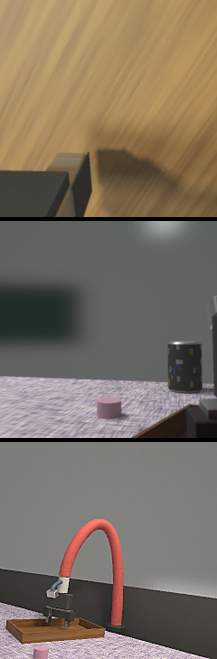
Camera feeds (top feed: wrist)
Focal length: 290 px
<question>Of the point at x=125, y=9 and the point at x=154, y=182, which has the smaller depth?</question>
<answer>The point at x=125, y=9.</answer>
<question>Length of the straight line joining the point at x=85, y=38 and the tray at x=147, y=83?</question>
<answer>Approx. 0.033 m.</answer>
<question>Measure the straight-line distance from the point at x=30, y=31 to the point at x=125, y=9.</question>
<answer>Approx. 0.041 m.</answer>
<question>I want to know how far the point at x=143, y=160 is from the camera.</question>
<answer>Approx. 0.143 m.</answer>
<question>Work out how far the tray at x=147, y=83 is from the camera's viewpoint.</question>
<answer>Approx. 0.130 m.</answer>
<question>How far does the point at x=85, y=38 lie from the point of view of this shot?</question>
<answer>Approx. 0.128 m.</answer>
<question>So how far away from us is the point at x=30, y=31 in this picture?</question>
<answer>Approx. 0.130 m.</answer>
